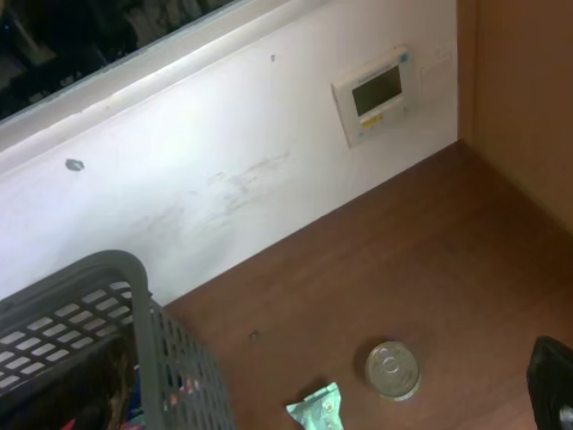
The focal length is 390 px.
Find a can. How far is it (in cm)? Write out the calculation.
Location: (393, 376)
Edges: (373, 350), (415, 392)
Size in pixels = sqrt((415 - 373)^2 + (392 - 350)^2) = 59 px
Actual size: about 7.7 cm
Depth = focal length * actual size / size in pixels = 390 * 7.7 / 59 = 50.9 cm
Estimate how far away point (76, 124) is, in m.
0.427
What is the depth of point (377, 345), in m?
0.588
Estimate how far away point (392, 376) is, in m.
0.529
